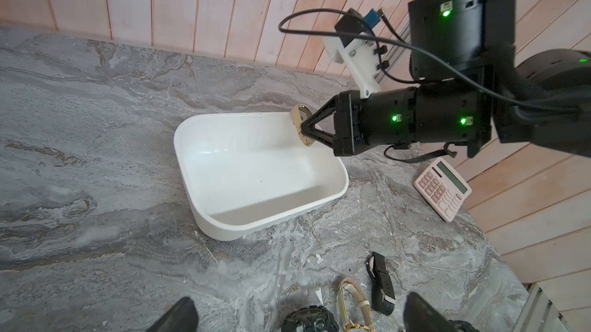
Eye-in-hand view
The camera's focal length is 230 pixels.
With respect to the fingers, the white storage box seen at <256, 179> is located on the left.
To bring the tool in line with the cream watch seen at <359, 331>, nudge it right.
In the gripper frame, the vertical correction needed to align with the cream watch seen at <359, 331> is 22 cm down.
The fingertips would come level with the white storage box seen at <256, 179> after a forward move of 26 cm.
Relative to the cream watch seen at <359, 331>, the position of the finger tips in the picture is higher.
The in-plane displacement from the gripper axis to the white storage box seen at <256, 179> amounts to 7 cm left and 8 cm down.
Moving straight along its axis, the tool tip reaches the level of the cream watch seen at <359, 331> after 12 cm.
